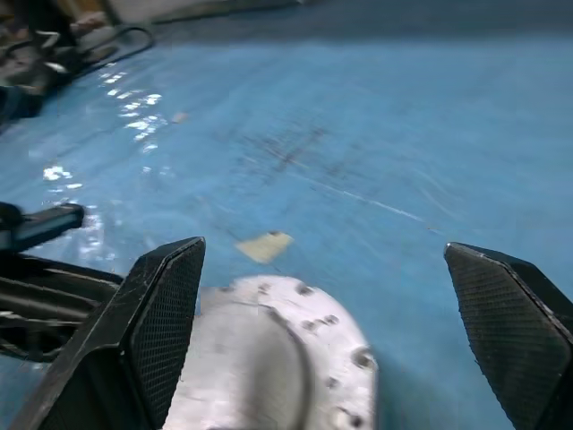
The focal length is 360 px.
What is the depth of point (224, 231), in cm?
23.0
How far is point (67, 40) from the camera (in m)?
0.76
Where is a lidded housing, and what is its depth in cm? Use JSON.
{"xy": [277, 357], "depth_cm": 11.8}
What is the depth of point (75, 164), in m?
0.39
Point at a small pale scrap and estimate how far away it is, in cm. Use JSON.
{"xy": [265, 246], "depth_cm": 20.8}
